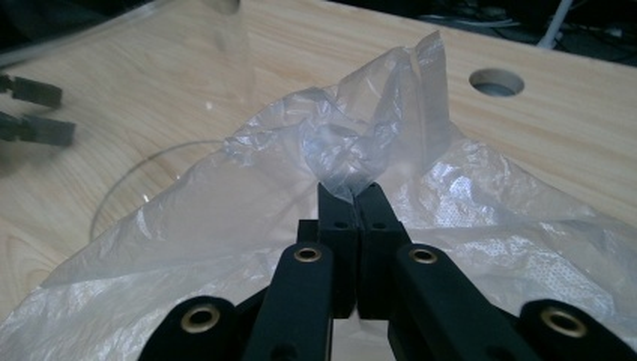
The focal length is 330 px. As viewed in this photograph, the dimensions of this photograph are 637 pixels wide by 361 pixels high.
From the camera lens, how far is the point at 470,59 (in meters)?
0.348

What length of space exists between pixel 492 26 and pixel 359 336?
195.8 cm

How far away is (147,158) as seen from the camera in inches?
11.46

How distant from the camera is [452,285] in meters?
0.060

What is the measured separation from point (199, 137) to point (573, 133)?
0.321 metres

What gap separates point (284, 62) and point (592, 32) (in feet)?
6.192

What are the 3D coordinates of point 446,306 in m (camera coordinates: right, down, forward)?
(0.022, 0.021, 0.055)

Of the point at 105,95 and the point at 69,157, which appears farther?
the point at 105,95

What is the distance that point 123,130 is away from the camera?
12.68 inches

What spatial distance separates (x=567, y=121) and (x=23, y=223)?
0.451 metres

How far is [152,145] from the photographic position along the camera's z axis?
0.303 metres

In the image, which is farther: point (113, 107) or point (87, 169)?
point (113, 107)

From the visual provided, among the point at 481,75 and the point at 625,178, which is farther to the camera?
the point at 481,75

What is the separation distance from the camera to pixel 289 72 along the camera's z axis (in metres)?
0.362

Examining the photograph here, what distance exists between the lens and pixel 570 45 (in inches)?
59.18

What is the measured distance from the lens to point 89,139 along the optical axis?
0.319 m

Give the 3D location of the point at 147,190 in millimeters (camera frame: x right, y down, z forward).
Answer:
(-139, 8, 266)

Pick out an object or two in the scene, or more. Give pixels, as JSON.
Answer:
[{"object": "bag", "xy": [487, 218]}, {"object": "glass wall", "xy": [152, 172]}]
